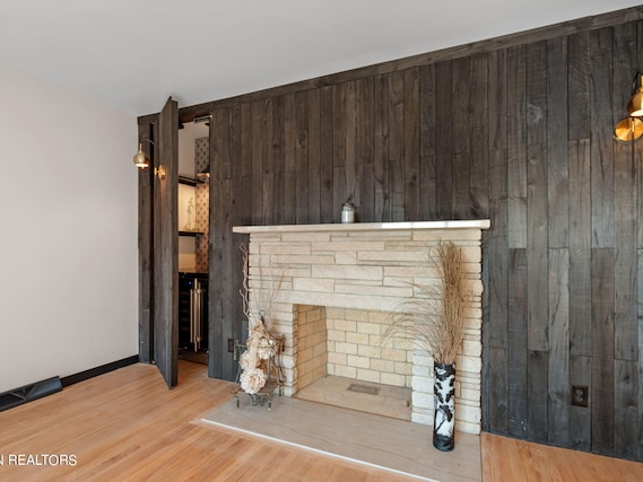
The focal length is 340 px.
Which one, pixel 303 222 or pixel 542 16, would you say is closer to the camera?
pixel 542 16

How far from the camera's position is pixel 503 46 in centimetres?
218

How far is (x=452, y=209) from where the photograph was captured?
2.30 m

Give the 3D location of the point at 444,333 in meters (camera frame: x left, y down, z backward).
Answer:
(-0.76, 0.57, -2.05)

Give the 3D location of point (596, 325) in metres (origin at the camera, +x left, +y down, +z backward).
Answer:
(-1.67, 0.52, -1.97)

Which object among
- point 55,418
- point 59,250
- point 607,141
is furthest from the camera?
point 59,250

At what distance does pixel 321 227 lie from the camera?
97.5 inches

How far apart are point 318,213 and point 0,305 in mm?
2528

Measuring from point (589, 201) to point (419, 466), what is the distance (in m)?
1.86

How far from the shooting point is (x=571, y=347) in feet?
6.64

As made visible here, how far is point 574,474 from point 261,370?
202 cm

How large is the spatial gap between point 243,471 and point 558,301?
6.99 feet

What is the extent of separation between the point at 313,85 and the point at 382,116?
2.24ft

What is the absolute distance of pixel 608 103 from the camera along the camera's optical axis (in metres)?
1.95

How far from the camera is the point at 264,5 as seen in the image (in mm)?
1967

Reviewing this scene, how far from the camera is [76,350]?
3.19m

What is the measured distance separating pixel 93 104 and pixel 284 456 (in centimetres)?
352

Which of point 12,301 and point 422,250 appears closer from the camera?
point 422,250

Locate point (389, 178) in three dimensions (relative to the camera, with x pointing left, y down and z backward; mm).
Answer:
(-515, -468, -2514)

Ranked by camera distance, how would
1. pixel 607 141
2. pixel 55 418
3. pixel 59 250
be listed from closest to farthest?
1. pixel 607 141
2. pixel 55 418
3. pixel 59 250

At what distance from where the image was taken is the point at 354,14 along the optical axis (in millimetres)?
2028

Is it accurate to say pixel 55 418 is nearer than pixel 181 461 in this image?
No

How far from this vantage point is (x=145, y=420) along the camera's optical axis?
2.46m
